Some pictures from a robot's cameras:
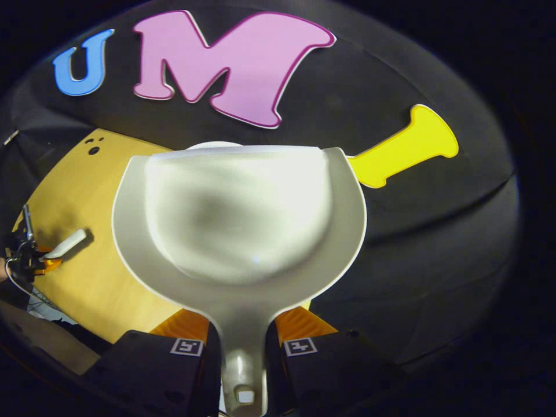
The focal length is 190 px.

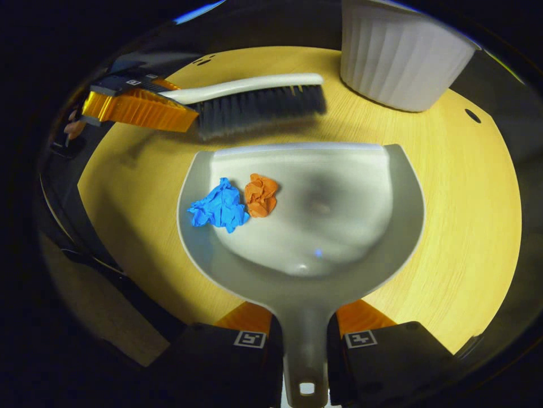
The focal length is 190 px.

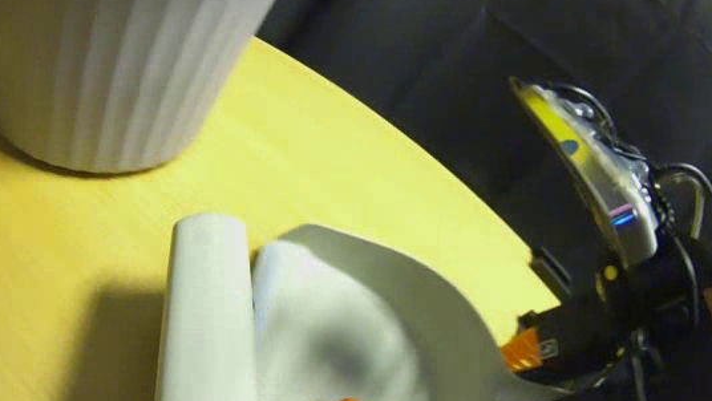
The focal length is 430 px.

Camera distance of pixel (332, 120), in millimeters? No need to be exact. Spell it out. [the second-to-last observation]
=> two hundred fourteen millimetres
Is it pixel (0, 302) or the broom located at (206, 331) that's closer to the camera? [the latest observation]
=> the broom located at (206, 331)
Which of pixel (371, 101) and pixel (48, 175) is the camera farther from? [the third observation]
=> pixel (371, 101)
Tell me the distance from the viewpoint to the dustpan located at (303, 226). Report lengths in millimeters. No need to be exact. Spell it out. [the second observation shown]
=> one hundred sixty-six millimetres
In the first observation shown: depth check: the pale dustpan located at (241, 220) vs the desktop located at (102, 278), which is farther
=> the desktop
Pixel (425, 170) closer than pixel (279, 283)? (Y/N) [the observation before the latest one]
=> N
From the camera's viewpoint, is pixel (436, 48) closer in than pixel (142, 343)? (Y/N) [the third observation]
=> N
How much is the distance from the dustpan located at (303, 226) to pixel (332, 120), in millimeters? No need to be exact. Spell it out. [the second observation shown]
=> one hundred sixty-nine millimetres
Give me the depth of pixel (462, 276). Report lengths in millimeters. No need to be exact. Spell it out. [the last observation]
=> four hundred twenty millimetres
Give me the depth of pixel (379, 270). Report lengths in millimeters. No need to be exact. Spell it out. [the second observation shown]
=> one hundred eleven millimetres
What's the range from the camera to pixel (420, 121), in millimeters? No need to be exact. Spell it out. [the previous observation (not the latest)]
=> one hundred eighty-seven millimetres
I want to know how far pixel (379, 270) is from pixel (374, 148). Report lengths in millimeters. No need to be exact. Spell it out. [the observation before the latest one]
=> one hundred thirty-six millimetres
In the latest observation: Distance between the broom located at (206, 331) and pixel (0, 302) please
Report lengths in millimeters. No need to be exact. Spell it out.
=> one hundred fifty-three millimetres
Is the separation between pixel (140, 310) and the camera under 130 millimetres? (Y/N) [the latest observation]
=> N
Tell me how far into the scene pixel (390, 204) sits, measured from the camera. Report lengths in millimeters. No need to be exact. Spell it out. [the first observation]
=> four hundred fifty-five millimetres
